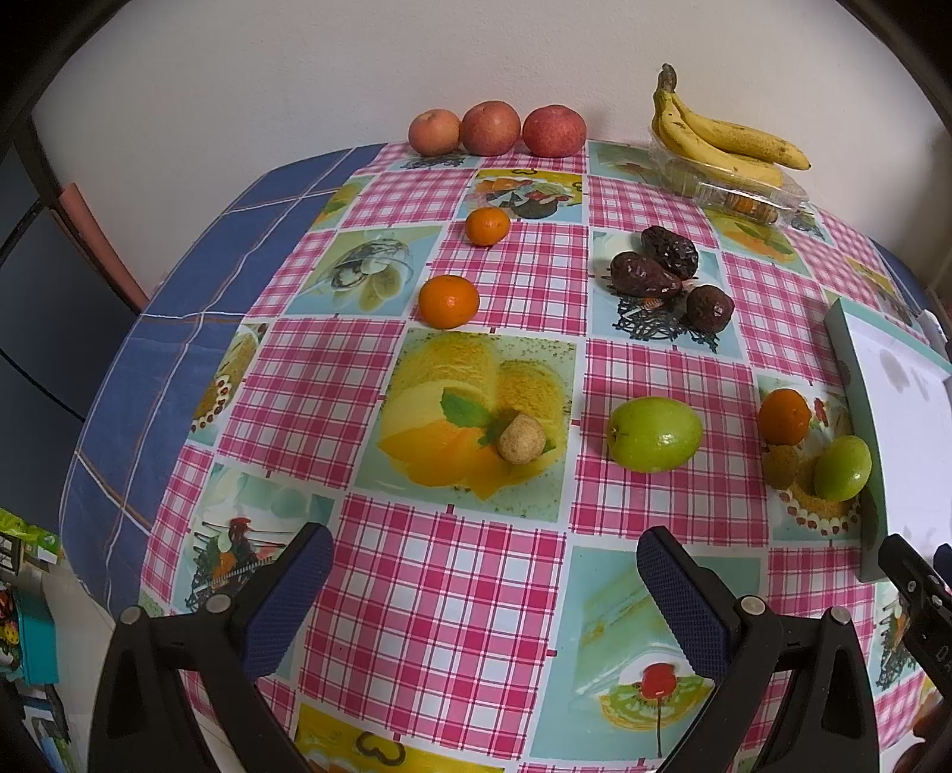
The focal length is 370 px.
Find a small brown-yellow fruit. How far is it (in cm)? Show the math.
Location: (520, 444)
Edge pixels: (507, 460), (538, 423)
Size in the image = √((538 − 507)² + (460 − 423)²) = 48 px
Physical size ≈ 2.5 cm
Depth = focal length × physical size ÷ size in the image = 370 × 2.5 ÷ 48 = 19.3 cm
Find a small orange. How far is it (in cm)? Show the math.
Location: (447, 299)
Edge pixels: (418, 302), (479, 302)
Size in the image = 479 − 418 = 61 px
Physical size ≈ 3.8 cm
Depth = focal length × physical size ÷ size in the image = 370 × 3.8 ÷ 61 = 23.0 cm
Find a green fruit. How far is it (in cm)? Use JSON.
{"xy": [653, 433], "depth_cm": 15.8}
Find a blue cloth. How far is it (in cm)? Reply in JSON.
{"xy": [196, 333], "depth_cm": 28.2}
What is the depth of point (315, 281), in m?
0.285
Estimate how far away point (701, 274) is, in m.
0.243
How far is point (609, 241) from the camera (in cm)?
26.3
